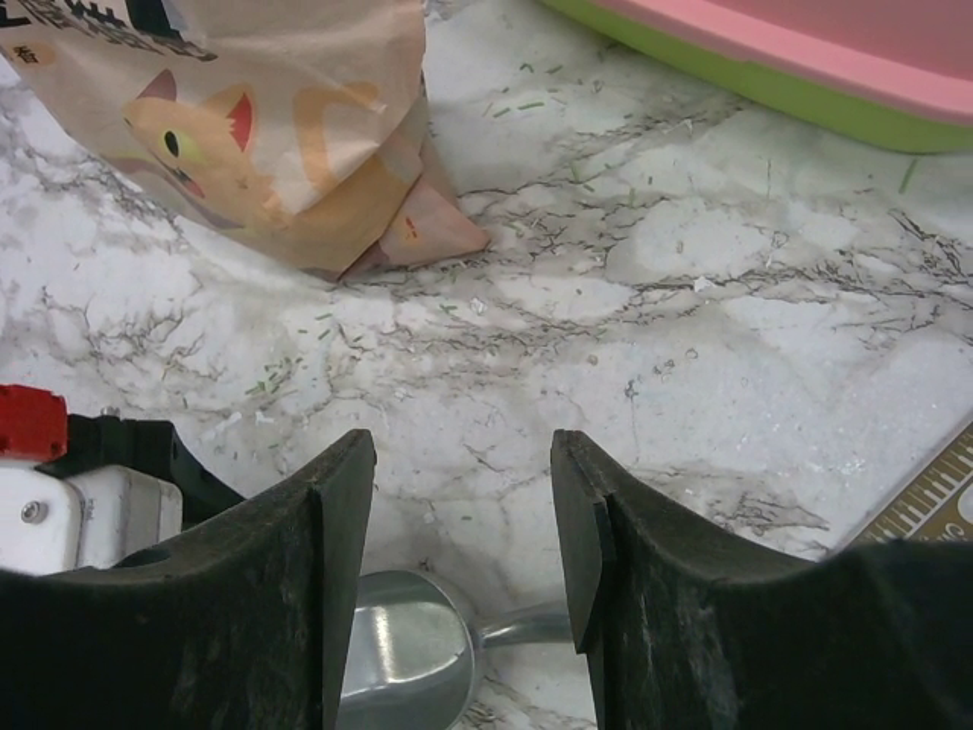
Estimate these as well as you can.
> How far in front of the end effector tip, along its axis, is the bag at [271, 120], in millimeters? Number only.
167
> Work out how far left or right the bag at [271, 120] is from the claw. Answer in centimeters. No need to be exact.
left: 8
